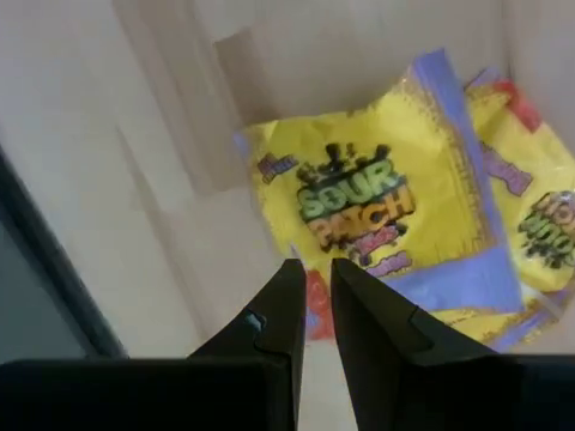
Q1. What is the distance between the point at (525, 90) and the yellow packet located at (423, 228), measured point to point? (in millimetres) Number only.
A1. 53

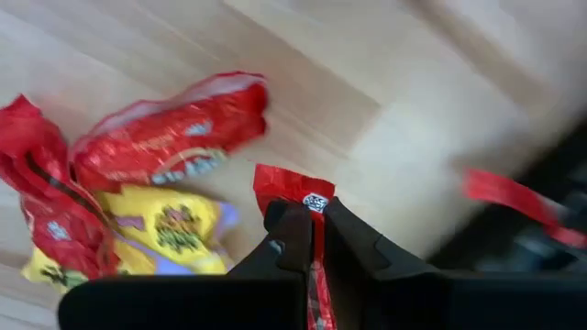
Q2. What is the distance between the point at (169, 258) and the red candy located at (293, 187), measured point to point? (in millimetres) Number only.
A2. 79

